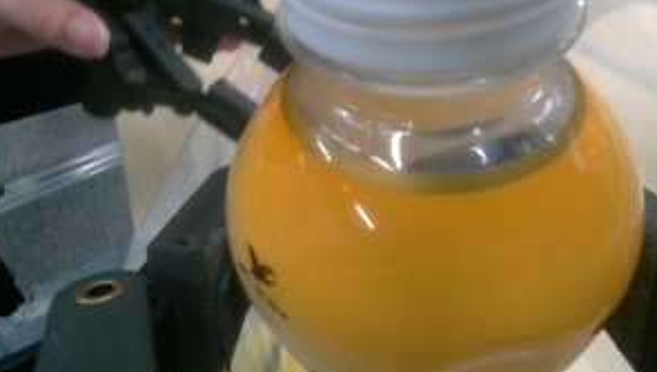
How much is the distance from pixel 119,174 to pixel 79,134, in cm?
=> About 23 cm.
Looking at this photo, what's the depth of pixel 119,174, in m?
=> About 1.32 m.
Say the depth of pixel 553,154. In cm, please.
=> About 6 cm.
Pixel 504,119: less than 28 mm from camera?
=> No.
